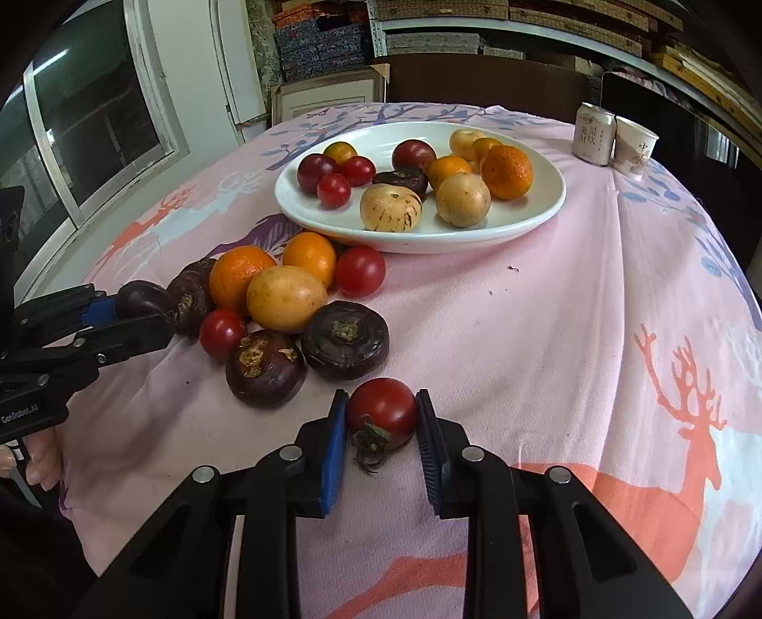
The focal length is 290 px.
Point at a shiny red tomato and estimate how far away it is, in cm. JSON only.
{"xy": [361, 267], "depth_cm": 16.5}
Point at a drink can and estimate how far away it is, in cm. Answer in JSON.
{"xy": [596, 125], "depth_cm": 25.5}
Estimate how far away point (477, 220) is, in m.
0.187
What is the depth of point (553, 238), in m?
0.194
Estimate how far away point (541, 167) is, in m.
0.220
